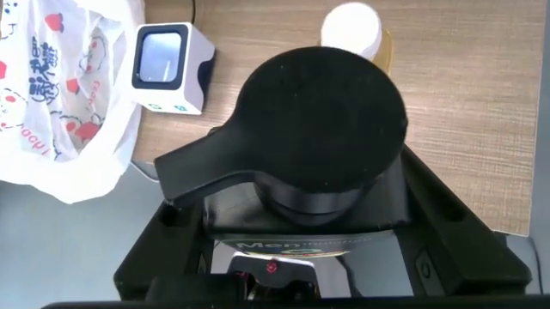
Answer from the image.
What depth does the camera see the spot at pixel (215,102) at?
Roughly 0.416 m.
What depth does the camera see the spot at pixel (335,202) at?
Roughly 0.061 m.
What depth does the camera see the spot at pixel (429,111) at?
Roughly 0.330 m.
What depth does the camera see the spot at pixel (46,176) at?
Roughly 0.406 m.
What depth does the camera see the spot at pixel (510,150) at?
Roughly 0.300 m.
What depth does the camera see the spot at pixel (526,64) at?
Roughly 0.313 m.
